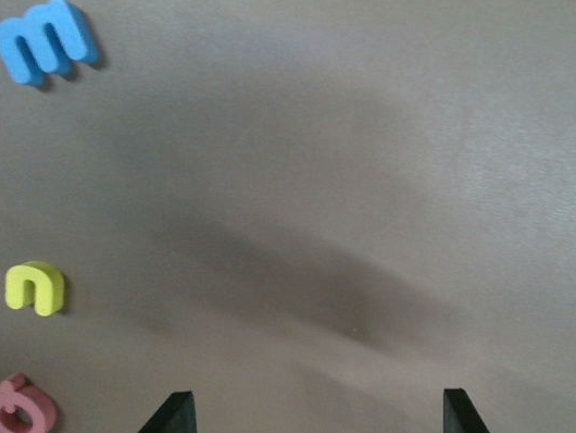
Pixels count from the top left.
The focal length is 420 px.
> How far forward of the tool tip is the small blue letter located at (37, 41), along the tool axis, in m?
about 0.025m
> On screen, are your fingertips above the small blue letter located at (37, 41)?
no
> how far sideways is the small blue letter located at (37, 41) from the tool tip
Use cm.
left: 11.7cm
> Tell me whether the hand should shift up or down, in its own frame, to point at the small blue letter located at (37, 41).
up
